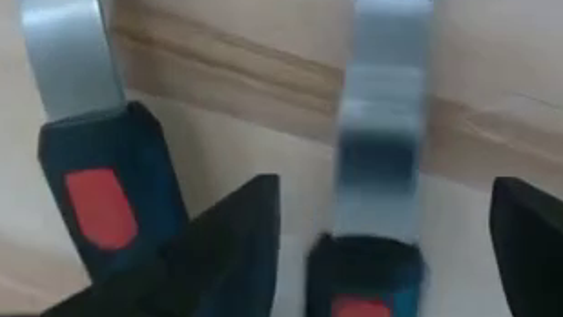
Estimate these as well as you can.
Relative to the camera, is the point at 48,257 farther off than the twin handle near 104,197? True or false?

true

How much distance lies between the twin handle near 104,197 and the point at 337,257, point to point?

approximately 51mm

What distance separates the point at 274,70 from the point at 558,46?

approximately 67mm

Give the depth of the point at 274,70 relative to the camera.

approximately 143mm

I'd like the distance from the camera to the point at 221,224.

approximately 86mm

